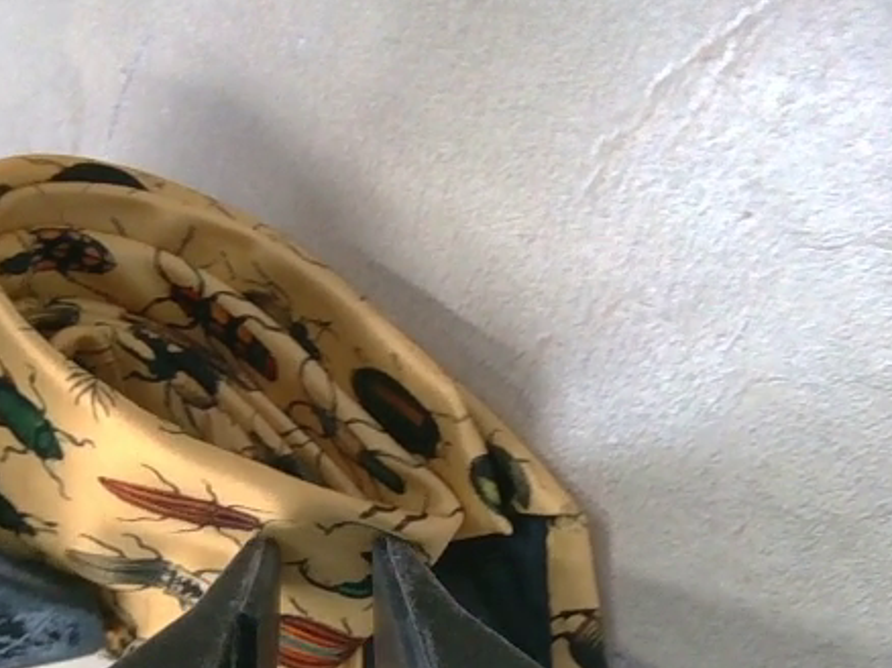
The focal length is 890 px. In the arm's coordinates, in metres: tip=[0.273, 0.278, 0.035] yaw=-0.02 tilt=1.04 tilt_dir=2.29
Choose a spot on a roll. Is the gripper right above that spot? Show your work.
Roll: at (147, 367)
Spot straight below the gripper: (422, 527)
Offset right in the picture ≈ -0.027 m
Offset up in the picture ≈ 0.030 m
Picture right, in the arm's axes = (cos(yaw), sin(yaw)) = (cos(-0.02), sin(-0.02)) = (1.000, -0.020)
Picture up, in the arm's axes = (-sin(yaw), cos(yaw)) = (0.020, 1.000)
Move = offset right × picture right + offset up × picture up = -0.027 × (1.000, -0.020) + 0.030 × (0.020, 1.000) = (-0.026, 0.031) m
Goal = tip + move = (0.273, 0.278) + (-0.026, 0.031) = (0.247, 0.309) m
Length of the move = √((-0.026)² + 0.031²) = 0.040 m
Lined up (within 0.02 m)? 0.040 ≥ 0.02, so no
